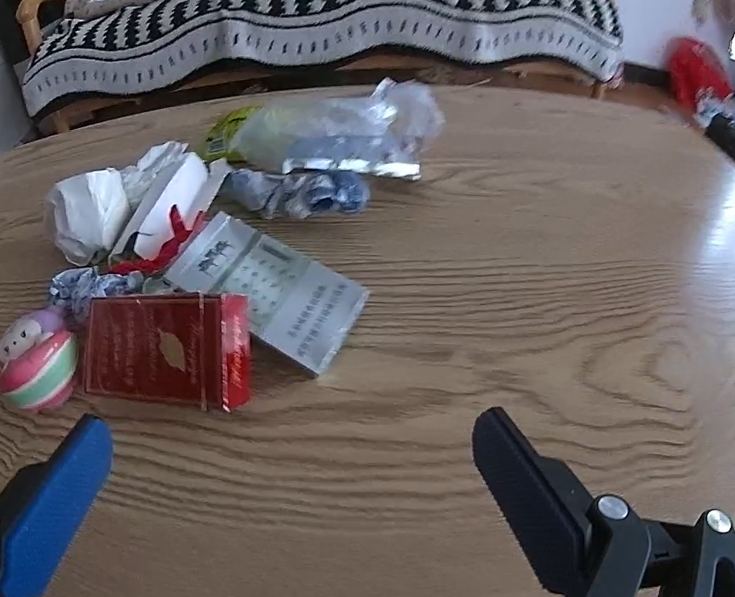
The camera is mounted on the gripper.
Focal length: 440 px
Between the spot at pixel column 341, row 523 and the spot at pixel column 377, row 203, the more distant from the lens is the spot at pixel column 377, row 203.
Going straight from the spot at pixel column 634, row 362 to the spot at pixel column 341, row 523 covers 197 millimeters.
Measured from the camera, the spot at pixel column 441, row 98 is 458 millimeters away.
The distance from the camera to the spot at pixel column 317, row 361 is 227 millimeters.
In this image, the depth of the spot at pixel column 634, row 362 is roughly 238 millimeters.
Going straight from the spot at pixel column 317, row 361 to the spot at pixel column 264, row 536 covers 93 millimeters.
Judging by eye, the spot at pixel column 504, row 585 is 163 millimeters from the camera.
